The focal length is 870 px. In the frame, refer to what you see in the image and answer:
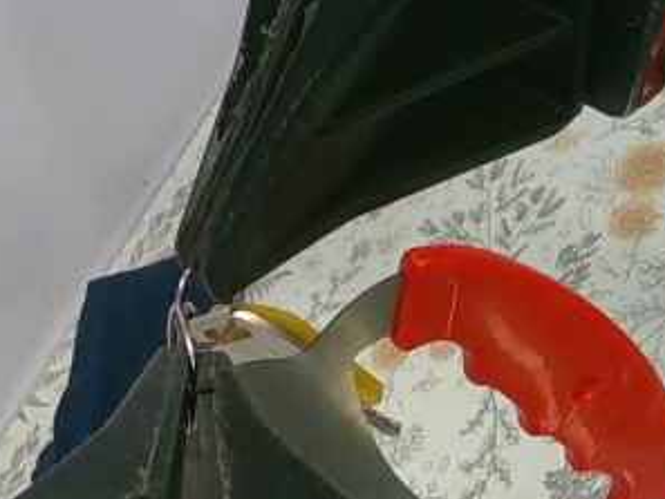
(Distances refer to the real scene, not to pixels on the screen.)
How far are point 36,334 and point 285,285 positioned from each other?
0.932 feet

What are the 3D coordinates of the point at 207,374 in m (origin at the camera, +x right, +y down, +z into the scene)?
(-0.019, 0.019, 0.130)

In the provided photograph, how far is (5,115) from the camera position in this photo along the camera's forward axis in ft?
2.504

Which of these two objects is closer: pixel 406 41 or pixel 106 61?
pixel 406 41

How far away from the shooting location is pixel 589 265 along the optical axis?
577 millimetres

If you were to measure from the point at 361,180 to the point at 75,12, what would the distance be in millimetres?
710

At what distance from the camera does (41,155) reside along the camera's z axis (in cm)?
79.7

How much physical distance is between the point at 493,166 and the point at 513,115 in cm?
49.6

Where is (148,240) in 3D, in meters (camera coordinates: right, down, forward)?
(-0.179, -0.009, 0.835)

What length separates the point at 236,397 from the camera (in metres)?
0.118

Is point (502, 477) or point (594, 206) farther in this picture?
point (594, 206)

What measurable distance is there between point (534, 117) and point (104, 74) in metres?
0.725

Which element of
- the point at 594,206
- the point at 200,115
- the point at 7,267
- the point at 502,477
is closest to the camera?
the point at 502,477

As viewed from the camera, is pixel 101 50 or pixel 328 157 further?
pixel 101 50

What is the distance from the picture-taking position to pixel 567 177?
0.623m

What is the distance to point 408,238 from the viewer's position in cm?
66.6

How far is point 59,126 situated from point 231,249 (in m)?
0.706

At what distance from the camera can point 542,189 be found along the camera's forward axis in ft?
2.061

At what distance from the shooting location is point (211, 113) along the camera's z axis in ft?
2.971

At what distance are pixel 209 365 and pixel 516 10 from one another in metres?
0.082

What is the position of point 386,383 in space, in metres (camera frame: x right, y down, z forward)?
(0.035, 0.091, 0.603)

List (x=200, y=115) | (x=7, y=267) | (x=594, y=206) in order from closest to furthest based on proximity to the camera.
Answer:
1. (x=594, y=206)
2. (x=7, y=267)
3. (x=200, y=115)

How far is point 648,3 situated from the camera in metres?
0.150
